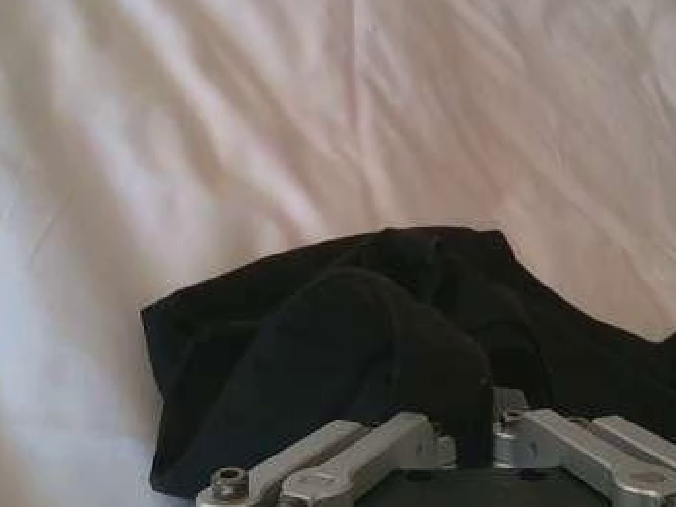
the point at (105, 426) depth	10.5 inches.
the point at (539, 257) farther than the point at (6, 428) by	8.0 inches.
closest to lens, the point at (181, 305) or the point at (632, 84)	The point at (181, 305).
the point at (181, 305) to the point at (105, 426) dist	2.0 inches.
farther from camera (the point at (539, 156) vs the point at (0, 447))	The point at (539, 156).
